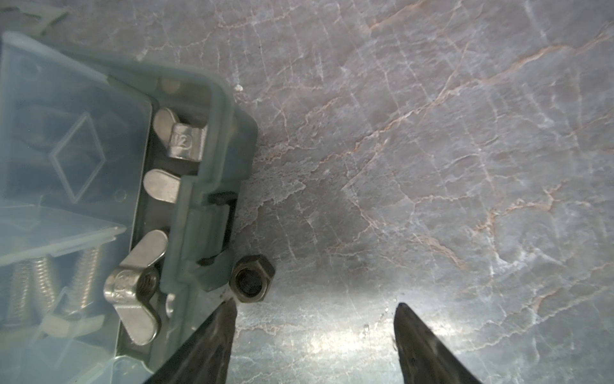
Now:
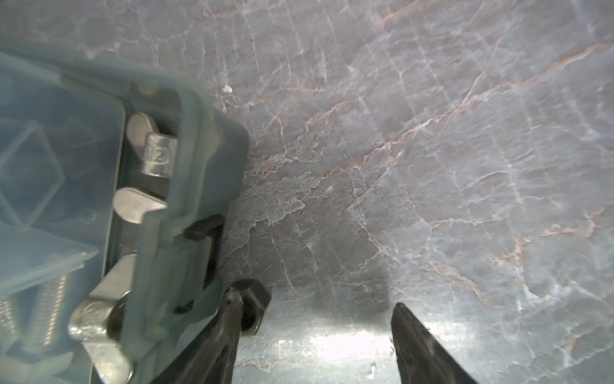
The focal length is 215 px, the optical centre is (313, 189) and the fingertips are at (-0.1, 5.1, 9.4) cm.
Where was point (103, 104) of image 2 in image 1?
[135, 101]
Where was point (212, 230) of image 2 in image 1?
[230, 201]
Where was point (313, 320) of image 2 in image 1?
[313, 287]
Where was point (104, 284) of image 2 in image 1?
[132, 256]
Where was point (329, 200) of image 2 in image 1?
[326, 182]
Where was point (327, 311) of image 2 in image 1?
[326, 279]
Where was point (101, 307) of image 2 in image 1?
[130, 274]
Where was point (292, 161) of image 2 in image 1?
[294, 148]
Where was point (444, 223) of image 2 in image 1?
[425, 199]
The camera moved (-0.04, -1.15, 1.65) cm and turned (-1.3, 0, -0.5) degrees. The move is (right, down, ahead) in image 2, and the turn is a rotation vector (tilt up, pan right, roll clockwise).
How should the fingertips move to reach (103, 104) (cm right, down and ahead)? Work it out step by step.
In image 1: (135, 101)
Lens distortion: small
Without the rotation = (135, 101) rotated by (1.3, 0, 0.5) degrees = (134, 94)
Disparity in x = 134 - 103 = 31 px
Pixels from centre = 134 - 313 = -179 px
Depth = (focal length * move right - pixels from centre * move ahead) / disparity = (215 * (-0.04) - (-179) * 1.65) / 31 = (-8.6 - (-295.35)) / 31 = 286.75 / 31 = 9.2 cm
Right of the camera: about -9.1 cm
Down from the camera: about -3.4 cm
Offset = (right, down, depth) - fingertips = (-9.1, -3.4, 9.2) - (-0.1, 5.1, 9.4) = (-9.0, -8.5, -0.2) cm
Would closing now pinch that exact spot? no
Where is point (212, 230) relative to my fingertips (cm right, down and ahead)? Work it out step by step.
In image 1: (230, 201)
Lens distortion: small
Without the rotation = (230, 201) rotated by (1.3, 0, 0.5) degrees = (230, 195)
Disparity in y = 195 - 230 = -35 px
Pixels from centre = 195 - 189 = 6 px
Depth = (focal length * move down - pixels from centre * move ahead) / disparity = (215 * (-1.15) - 6 * 1.65) / (-35) = (-247.25 - 9.9) / (-35) = -257.15 / (-35) = 7.3 cm
Right of the camera = (x - centre x) * depth / focal length = (212 - 313) * 7.3 / 215 = -3.4 cm
Down from the camera = (y - centre y) * depth / focal length = (230 - 189) * 7.3 / 215 = 1.4 cm
Offset = (right, down, depth) - fingertips = (-3.4, 1.4, 7.3) - (-0.1, 5.1, 9.4) = (-3.3, -3.7, -2.1) cm
Would closing now pinch that exact spot? no
